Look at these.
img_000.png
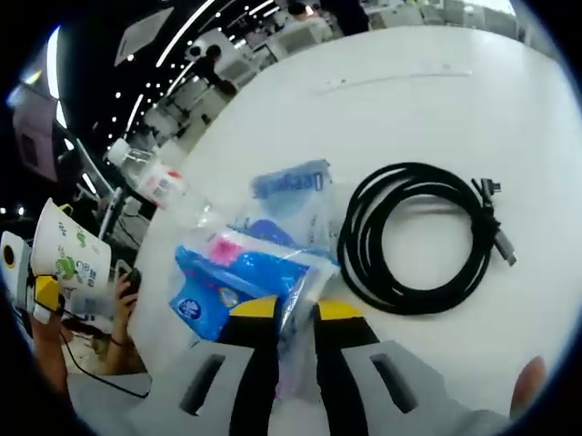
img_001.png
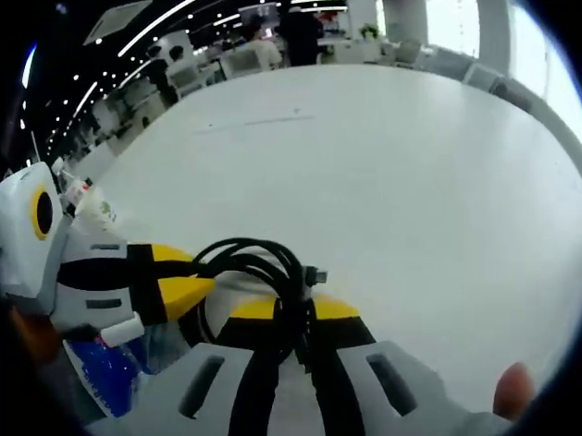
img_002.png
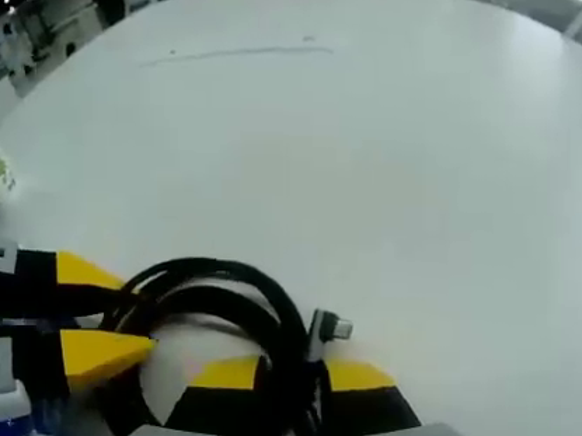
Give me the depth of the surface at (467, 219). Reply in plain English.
I'd say 15.3 cm.
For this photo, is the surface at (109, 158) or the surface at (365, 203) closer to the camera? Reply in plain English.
The surface at (365, 203) is nearer the lens.
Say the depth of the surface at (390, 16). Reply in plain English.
It's roughly 38.2 cm from the lens.
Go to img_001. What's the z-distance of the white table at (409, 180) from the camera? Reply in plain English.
I'd estimate 18.8 cm.
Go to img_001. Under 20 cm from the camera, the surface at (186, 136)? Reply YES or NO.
NO.
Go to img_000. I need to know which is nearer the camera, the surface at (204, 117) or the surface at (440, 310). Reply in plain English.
the surface at (440, 310)
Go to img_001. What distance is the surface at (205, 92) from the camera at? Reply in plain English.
The surface at (205, 92) sits about 70.9 cm away.
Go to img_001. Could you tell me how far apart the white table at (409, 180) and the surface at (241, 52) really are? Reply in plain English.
roughly 246.3 cm
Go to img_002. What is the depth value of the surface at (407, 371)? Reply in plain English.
It's about 11.2 cm away.
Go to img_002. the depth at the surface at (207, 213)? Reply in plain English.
Its depth is about 17.5 cm.
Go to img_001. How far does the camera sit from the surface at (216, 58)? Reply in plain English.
Roughly 237.0 cm.
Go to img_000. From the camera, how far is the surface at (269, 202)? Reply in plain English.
I'd say 18.2 cm.
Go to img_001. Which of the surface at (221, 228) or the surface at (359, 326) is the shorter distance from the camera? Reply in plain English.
The surface at (359, 326), by the look of it.
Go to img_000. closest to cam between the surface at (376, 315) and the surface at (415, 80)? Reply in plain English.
Going with the surface at (376, 315).
